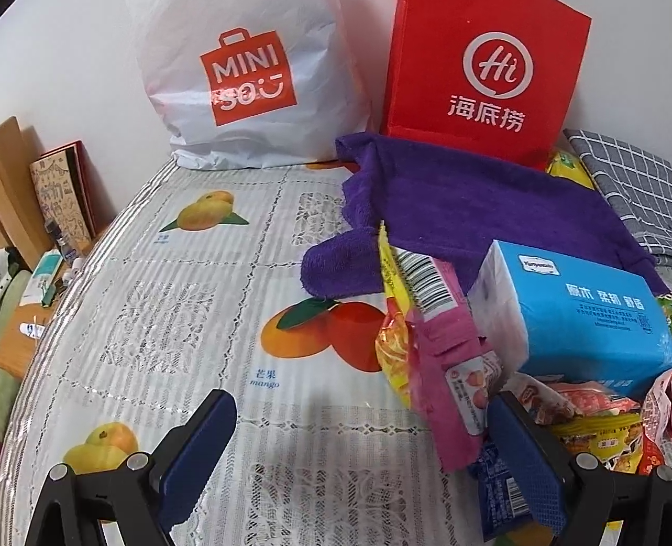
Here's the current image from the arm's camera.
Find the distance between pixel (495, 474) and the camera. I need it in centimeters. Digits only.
11.8
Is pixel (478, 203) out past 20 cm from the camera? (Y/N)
Y.
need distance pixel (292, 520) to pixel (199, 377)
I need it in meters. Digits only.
0.096
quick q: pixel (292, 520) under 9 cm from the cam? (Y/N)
N.
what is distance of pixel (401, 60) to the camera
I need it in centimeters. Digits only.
29.0
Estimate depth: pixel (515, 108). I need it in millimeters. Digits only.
304
